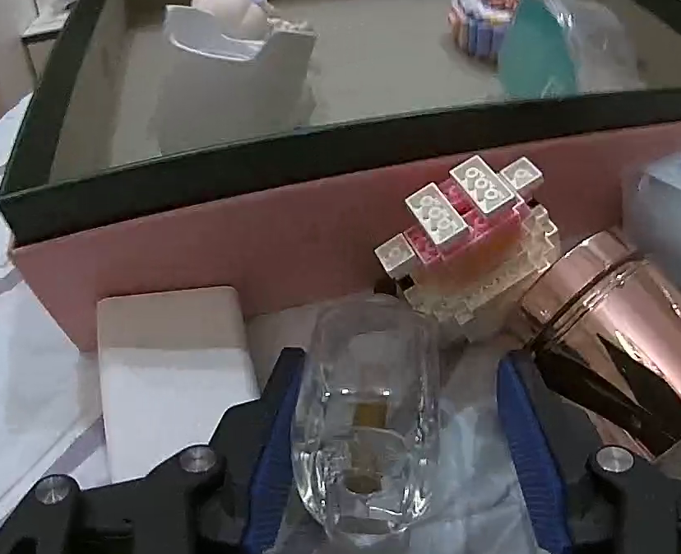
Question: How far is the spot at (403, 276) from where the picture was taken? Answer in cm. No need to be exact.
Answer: Roughly 12 cm

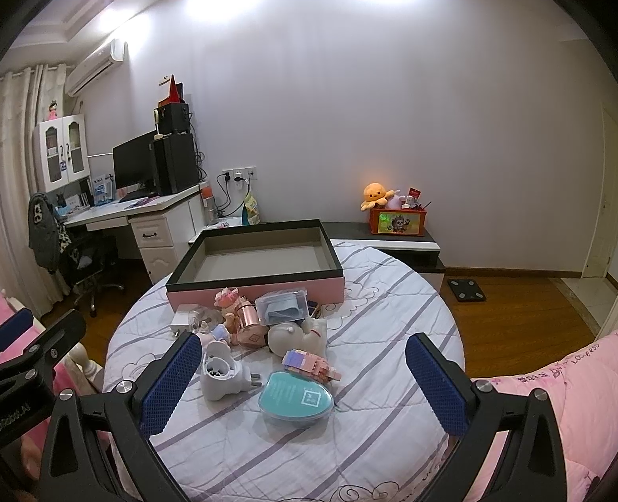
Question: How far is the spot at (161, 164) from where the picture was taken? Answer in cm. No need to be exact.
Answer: Roughly 122 cm

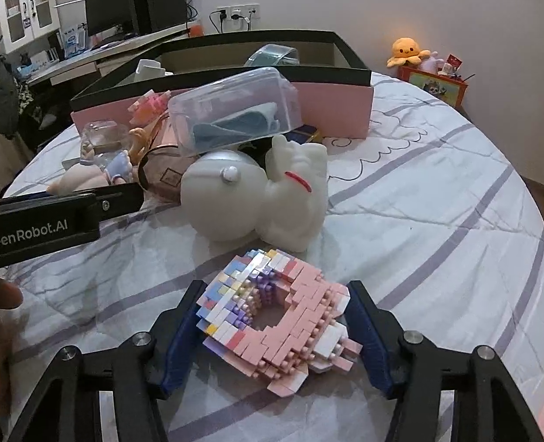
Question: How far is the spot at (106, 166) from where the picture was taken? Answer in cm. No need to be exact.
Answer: Roughly 16 cm

